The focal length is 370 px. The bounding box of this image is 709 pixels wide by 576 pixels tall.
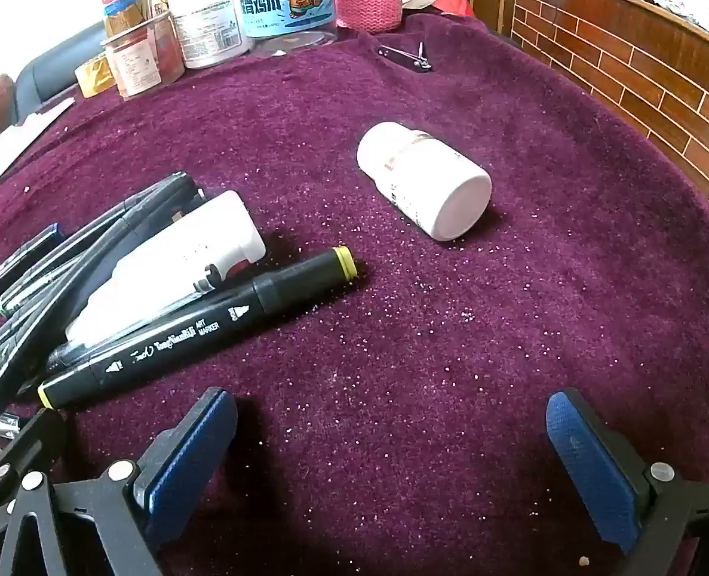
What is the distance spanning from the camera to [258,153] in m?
0.203

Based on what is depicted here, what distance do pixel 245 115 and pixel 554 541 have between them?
29.1 cm

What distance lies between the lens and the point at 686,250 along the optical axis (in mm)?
102

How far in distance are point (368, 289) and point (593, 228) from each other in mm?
104

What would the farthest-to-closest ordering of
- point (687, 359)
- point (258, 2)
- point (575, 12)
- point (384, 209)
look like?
point (575, 12) > point (258, 2) > point (384, 209) > point (687, 359)

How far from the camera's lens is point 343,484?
9.8 cm

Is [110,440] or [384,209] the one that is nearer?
[110,440]

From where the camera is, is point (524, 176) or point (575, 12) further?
point (575, 12)

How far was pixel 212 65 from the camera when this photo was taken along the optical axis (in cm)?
32.8

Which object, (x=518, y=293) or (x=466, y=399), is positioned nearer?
(x=466, y=399)

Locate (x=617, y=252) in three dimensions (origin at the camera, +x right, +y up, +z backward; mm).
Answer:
(112, 15, -127)

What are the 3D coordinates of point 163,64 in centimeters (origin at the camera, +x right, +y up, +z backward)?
(-21.1, 23.6, -30.1)

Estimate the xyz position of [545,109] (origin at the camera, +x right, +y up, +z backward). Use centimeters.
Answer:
(10.2, 9.8, -16.3)

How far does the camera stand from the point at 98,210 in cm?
19.6

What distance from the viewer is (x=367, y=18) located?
0.313 metres

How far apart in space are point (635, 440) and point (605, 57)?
902mm

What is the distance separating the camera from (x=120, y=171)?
22.0 centimetres

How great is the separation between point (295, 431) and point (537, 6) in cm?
121.9

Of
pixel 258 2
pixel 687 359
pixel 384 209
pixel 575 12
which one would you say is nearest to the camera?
pixel 687 359

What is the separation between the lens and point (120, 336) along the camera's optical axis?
120 mm

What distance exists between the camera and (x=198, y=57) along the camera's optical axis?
1.036 feet

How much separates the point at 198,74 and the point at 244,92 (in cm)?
11.3

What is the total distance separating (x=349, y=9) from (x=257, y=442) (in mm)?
393
